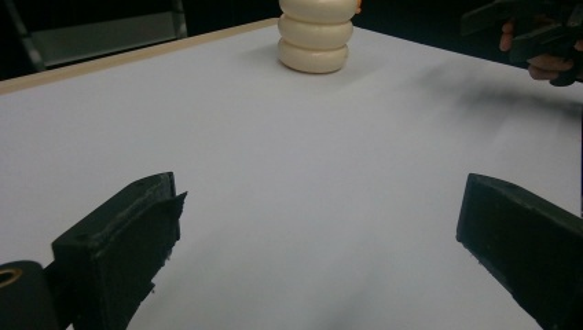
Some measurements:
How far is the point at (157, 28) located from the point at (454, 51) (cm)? 167.9cm
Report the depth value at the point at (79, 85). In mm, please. 339mm
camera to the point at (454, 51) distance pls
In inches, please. 21.6in
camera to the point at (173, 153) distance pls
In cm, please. 26.1cm
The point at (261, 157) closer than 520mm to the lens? Yes
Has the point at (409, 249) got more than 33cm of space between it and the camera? No
